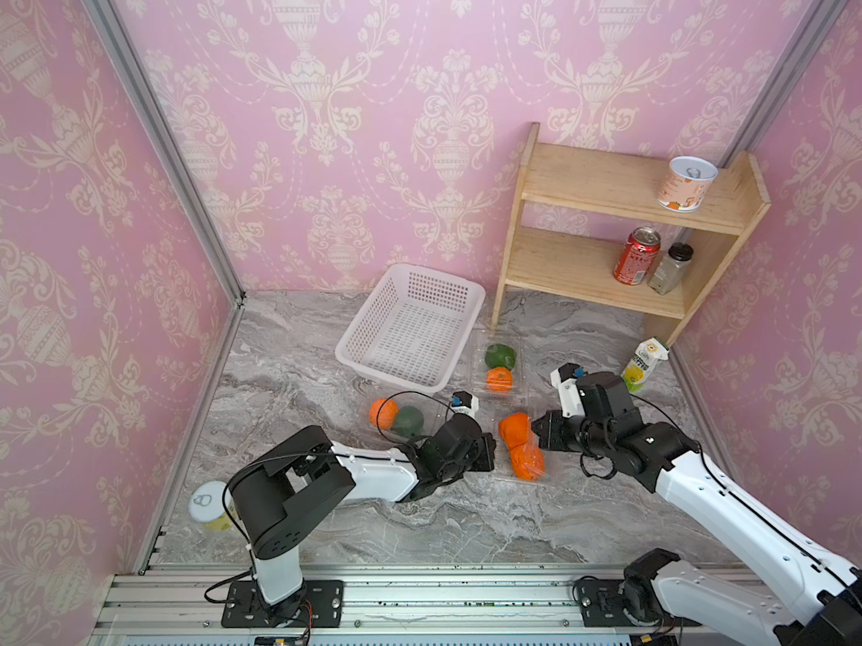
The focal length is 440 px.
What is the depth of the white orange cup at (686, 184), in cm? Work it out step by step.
Endpoints: (672, 211), (700, 156)
True span ≈ 10.6 cm
Span in the image = √((700 − 672)² + (211 − 156)²) = 62 px
Distance = focal length × true span / span in the image = 440 × 10.6 / 62 = 75.2 cm
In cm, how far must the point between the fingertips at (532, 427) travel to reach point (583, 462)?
12.8
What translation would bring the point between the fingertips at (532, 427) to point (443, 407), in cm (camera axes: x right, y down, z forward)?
-16.7, -3.9, -1.5
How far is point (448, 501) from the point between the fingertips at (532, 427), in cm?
22.6
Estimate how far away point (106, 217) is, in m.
0.763
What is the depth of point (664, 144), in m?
0.928
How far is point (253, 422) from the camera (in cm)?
97.6
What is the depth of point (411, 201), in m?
1.037
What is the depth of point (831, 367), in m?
0.741
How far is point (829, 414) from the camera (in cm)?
74.4
